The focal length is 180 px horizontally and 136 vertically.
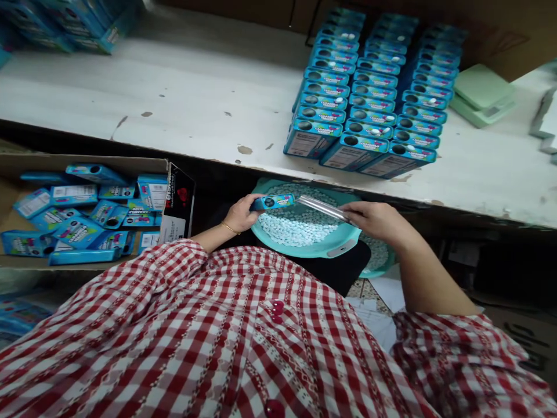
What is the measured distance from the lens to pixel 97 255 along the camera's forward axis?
1.139 feet

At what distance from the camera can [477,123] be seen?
0.473 meters

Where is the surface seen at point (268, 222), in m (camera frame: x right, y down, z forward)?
(-0.034, 0.053, 0.560)

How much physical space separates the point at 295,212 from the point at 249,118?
1.192ft

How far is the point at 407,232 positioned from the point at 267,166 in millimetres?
280

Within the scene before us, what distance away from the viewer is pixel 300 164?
39.4 centimetres

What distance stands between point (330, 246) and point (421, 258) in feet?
0.845

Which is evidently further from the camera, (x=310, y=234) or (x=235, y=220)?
(x=310, y=234)

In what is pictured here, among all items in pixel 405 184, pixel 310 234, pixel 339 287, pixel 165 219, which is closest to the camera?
pixel 165 219

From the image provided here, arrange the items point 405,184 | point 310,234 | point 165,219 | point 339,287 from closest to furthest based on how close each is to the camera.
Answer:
point 165,219
point 405,184
point 339,287
point 310,234

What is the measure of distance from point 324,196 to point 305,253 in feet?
0.830

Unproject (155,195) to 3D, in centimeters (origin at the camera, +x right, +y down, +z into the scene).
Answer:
(-30.0, -4.3, 41.5)

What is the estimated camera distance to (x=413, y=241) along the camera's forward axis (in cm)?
26.6

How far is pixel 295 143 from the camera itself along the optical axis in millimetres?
346

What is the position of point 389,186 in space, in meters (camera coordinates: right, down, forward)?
(0.237, -0.066, 0.418)

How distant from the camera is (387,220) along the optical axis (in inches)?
10.92

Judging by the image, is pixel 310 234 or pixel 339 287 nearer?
pixel 339 287

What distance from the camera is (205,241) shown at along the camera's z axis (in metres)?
0.335

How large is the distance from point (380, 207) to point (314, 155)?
0.187 m

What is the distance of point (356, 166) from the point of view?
1.242 feet

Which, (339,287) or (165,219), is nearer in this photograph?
(165,219)

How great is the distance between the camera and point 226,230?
14.02 inches

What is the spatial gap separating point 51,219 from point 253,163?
0.589 meters
